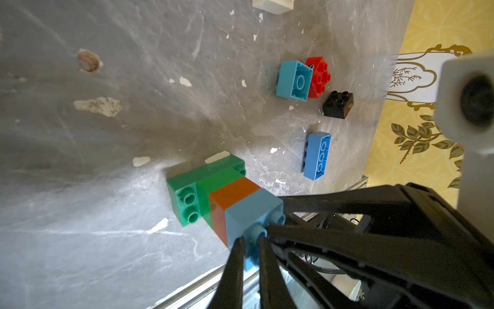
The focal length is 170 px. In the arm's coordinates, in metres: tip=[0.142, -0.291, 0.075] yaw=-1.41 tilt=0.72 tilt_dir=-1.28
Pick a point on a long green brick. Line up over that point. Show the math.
Long green brick: at (187, 202)
Where the gripper would land: (226, 224)
Offset right in the picture ≈ -0.011 m
Offset up in the picture ≈ 0.001 m
Picture right, in the arm's axes = (cos(yaw), sin(yaw)) = (cos(-1.41), sin(-1.41)) = (0.160, -0.987)
Picture up, in the arm's axes = (-sin(yaw), cos(yaw)) = (0.987, 0.160)
Move = offset right × picture right + offset up × picture up = -0.011 × (0.160, -0.987) + 0.001 × (0.987, 0.160) = (-0.001, 0.011) m
Target = tip + move = (0.142, -0.291) + (-0.001, 0.011) = (0.141, -0.280) m
Distance to move = √((-0.001)² + 0.011²) = 0.011 m
Lined up before moving (within 0.02 m)? 0.011 < 0.02, so yes
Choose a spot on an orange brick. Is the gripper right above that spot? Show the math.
Orange brick: at (234, 192)
Where the gripper would land: (226, 224)
Offset right in the picture ≈ 0.014 m
Offset up in the picture ≈ 0.011 m
Picture right, in the arm's axes = (cos(yaw), sin(yaw)) = (cos(-1.41), sin(-1.41)) = (0.160, -0.987)
Picture up, in the arm's axes = (-sin(yaw), cos(yaw)) = (0.987, 0.160)
Move = offset right × picture right + offset up × picture up = 0.014 × (0.160, -0.987) + 0.011 × (0.987, 0.160) = (0.013, -0.012) m
Target = tip + move = (0.142, -0.291) + (0.013, -0.012) = (0.155, -0.303) m
Distance to move = √(0.013² + (-0.012)²) = 0.018 m
Lined up (within 0.02 m)? 0.018 < 0.02, so yes
